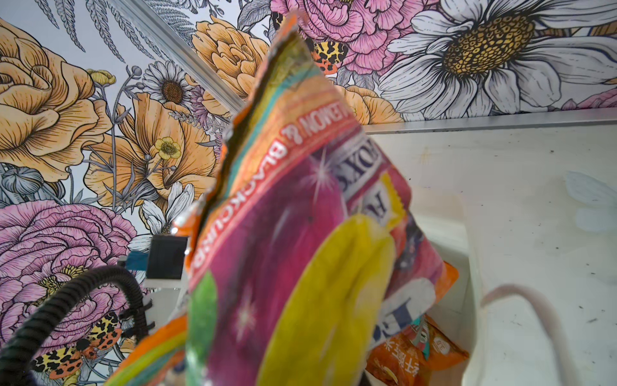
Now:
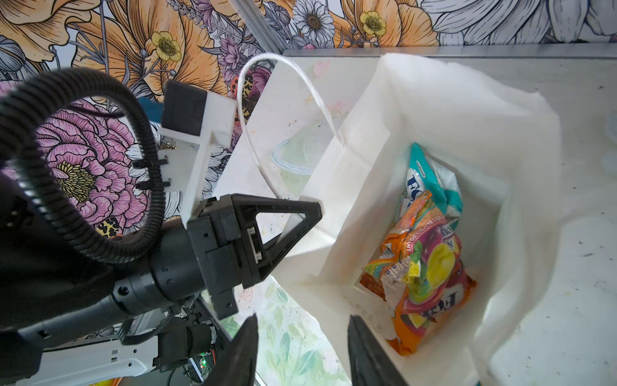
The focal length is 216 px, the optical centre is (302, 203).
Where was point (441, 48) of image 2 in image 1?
[406, 124]
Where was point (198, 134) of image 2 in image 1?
[179, 278]
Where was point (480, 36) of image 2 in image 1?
[437, 113]
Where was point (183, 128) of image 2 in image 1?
[166, 276]
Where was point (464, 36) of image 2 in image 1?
[423, 114]
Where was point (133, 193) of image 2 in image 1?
hidden
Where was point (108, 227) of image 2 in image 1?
[106, 323]
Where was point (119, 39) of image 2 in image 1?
[127, 150]
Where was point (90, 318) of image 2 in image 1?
moved
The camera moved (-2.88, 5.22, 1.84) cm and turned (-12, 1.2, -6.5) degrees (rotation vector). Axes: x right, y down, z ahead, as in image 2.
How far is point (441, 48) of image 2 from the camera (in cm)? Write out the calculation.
Match in image 1: (406, 124)
Lens distortion: small, but non-square pixels can throw off triangulation
Estimated depth ≈ 44.5 cm
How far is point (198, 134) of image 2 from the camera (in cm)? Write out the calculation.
Match in image 1: (179, 278)
Lens distortion: small, but non-square pixels can throw off triangulation
Estimated depth ≈ 14.6 cm
